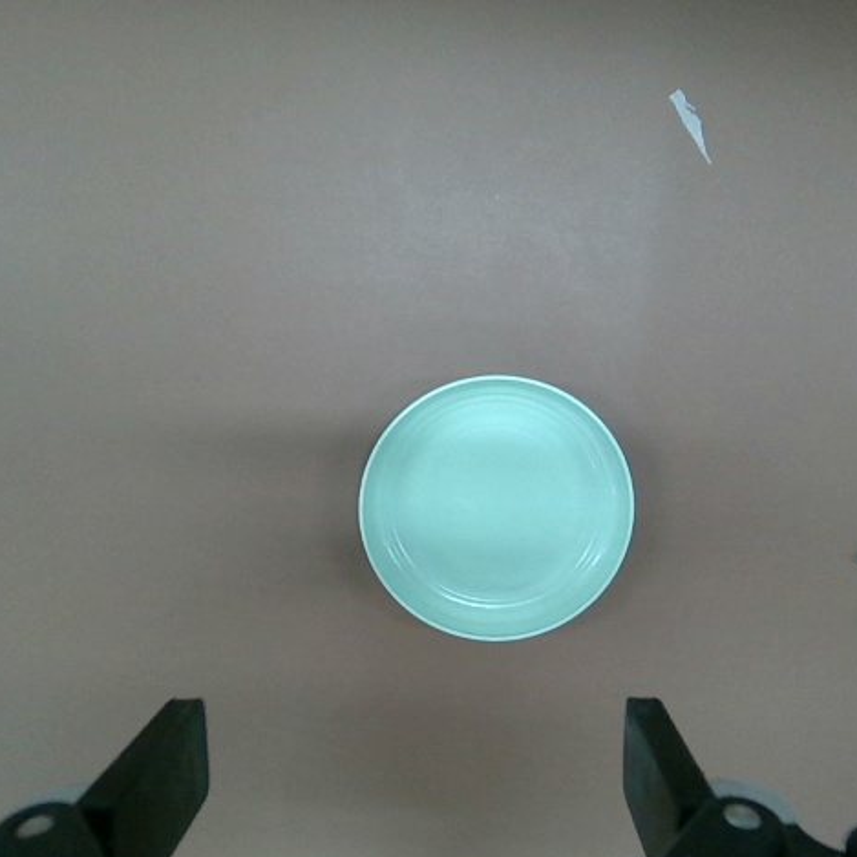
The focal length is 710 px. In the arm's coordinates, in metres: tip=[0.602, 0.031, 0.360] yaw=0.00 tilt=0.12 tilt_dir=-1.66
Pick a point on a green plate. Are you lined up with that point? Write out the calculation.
Green plate: pixel (496, 492)
Going straight down, the gripper lands at: (453, 431)
Error right in the image: about 0.031 m
Error up in the image: about -0.046 m
Image right, in the arm's axes = (cos(yaw), sin(yaw)) = (cos(0.00), sin(0.00)) = (1.000, 0.000)
Image up, in the arm's axes = (-sin(yaw), cos(yaw)) = (0.000, 1.000)
Move = error right * image right + error up * image up = 0.031 * (1.000, 0.000) + (-0.046) * (0.000, 1.000) = (0.031, -0.046) m
Target = tip + move = (0.602, 0.031) + (0.031, -0.046) = (0.633, -0.015) m
Length of the move = sqrt(0.031^2 + (-0.046)^2) = 0.055 m
Lined up (within 0.02 m)? 0.055 >= 0.02, so no
